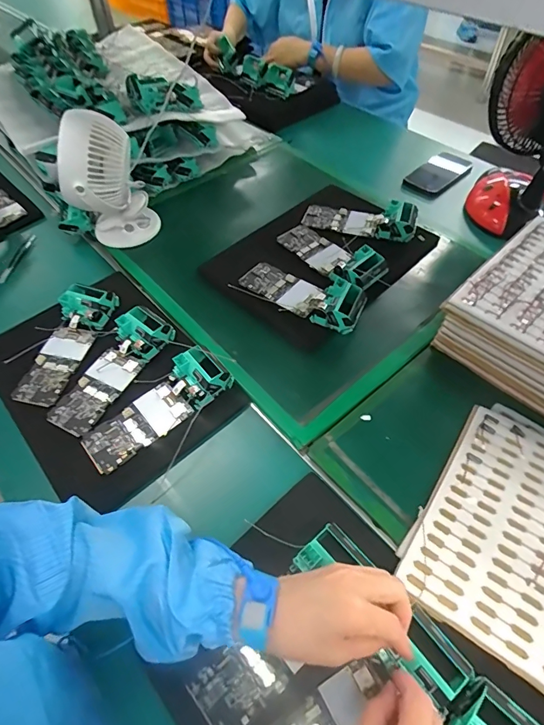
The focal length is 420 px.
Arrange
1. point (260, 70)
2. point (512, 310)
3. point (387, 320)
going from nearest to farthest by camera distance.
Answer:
1. point (512, 310)
2. point (387, 320)
3. point (260, 70)

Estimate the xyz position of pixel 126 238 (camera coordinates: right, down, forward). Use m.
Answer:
(-0.255, -0.217, 0.733)

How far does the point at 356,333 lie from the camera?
607mm

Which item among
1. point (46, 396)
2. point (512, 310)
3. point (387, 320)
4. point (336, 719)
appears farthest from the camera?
point (387, 320)

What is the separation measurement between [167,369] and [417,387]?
0.34 metres

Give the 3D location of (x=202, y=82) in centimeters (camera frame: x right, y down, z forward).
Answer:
(-13.1, -52.5, 78.6)

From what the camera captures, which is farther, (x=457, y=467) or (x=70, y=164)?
(x=70, y=164)

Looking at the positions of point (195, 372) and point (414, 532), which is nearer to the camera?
point (414, 532)

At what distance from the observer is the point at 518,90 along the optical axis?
603mm

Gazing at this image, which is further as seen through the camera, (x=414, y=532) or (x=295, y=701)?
(x=414, y=532)

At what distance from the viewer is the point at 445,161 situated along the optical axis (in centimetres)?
89.5

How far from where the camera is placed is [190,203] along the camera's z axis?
786 mm

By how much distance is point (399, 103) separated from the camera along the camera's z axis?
1.11 m

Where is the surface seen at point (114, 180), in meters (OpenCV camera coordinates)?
(-0.233, -0.270, 0.621)

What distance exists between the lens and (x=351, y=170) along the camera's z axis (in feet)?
3.31

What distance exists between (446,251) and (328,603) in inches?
23.43

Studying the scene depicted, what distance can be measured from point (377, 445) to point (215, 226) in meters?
0.49

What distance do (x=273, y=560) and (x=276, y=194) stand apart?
754mm

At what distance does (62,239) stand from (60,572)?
23.05 inches

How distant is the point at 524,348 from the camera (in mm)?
484

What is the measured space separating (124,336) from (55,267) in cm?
24.9

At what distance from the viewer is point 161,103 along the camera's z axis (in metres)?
0.70

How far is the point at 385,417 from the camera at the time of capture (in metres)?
0.53
